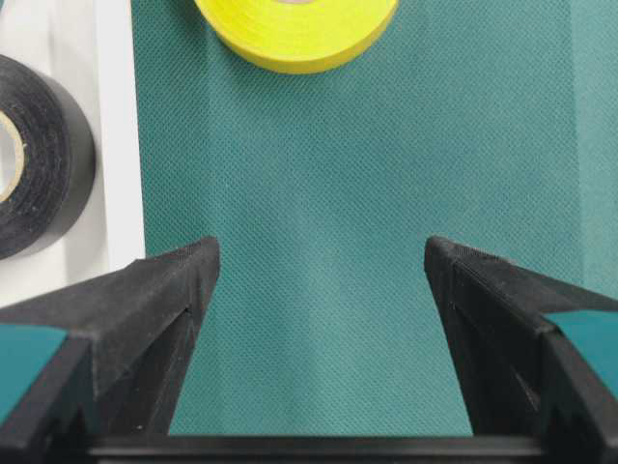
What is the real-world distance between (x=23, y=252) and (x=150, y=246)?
41 mm

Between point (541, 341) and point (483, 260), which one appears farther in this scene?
point (483, 260)

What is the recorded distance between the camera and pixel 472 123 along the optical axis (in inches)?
8.45

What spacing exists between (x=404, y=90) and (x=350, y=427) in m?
0.120

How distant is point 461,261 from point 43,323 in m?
0.086

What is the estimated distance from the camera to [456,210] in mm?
215

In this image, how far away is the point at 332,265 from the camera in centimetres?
21.7

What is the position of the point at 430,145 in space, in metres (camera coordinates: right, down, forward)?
(0.046, -0.029, 0.215)

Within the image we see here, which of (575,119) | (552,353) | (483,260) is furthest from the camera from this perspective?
(575,119)

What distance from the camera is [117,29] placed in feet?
0.575

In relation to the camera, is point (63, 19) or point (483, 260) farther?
point (63, 19)

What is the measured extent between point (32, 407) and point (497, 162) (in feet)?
0.586

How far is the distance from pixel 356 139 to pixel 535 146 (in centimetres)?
6.2

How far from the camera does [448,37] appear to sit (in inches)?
8.45

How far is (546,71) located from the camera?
0.214m

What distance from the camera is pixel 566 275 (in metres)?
0.214

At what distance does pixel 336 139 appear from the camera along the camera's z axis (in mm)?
217

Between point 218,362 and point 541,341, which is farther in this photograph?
point 218,362

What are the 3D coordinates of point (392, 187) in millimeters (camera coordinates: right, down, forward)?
(33, -14, 216)

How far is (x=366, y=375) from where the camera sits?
217mm

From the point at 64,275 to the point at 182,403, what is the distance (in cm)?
6.2

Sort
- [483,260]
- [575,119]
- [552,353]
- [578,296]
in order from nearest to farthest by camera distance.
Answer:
[552,353]
[578,296]
[483,260]
[575,119]

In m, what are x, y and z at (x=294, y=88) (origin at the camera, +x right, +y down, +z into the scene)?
(-0.001, -0.049, 0.217)
